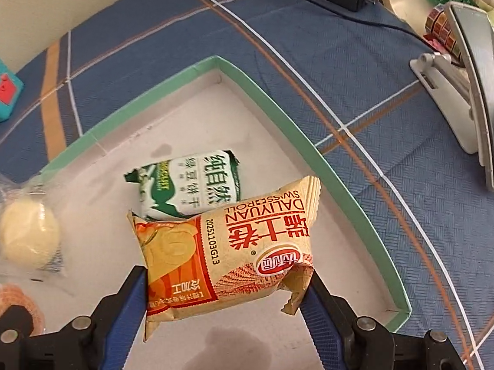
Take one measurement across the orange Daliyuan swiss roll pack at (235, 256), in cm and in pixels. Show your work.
Actual span ≈ 7.0 cm
Edges: (147, 272), (310, 244)
Apparent span = √((310 − 147)² + (272 − 244)²) = 165 px
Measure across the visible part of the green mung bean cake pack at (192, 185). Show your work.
Actual span ≈ 6.4 cm
Edges: (140, 196), (239, 177)
Apparent span = √((239 − 140)² + (196 − 177)²) = 101 px
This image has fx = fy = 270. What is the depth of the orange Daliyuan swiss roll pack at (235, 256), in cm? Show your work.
Depth = focal length × actual span / apparent span = 270 × 7.0 / 165 = 11.5 cm
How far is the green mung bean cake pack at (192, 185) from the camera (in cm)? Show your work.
Depth = focal length × actual span / apparent span = 270 × 6.4 / 101 = 17.1 cm
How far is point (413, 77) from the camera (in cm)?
19.1
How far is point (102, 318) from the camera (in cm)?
7.8
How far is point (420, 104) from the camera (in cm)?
18.2
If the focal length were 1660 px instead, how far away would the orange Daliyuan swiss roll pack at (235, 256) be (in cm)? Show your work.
Depth = focal length × actual span / apparent span = 1660 × 7.0 / 165 = 70.4 cm
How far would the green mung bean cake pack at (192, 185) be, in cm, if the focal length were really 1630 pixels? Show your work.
Depth = focal length × actual span / apparent span = 1630 × 6.4 / 101 = 103.3 cm
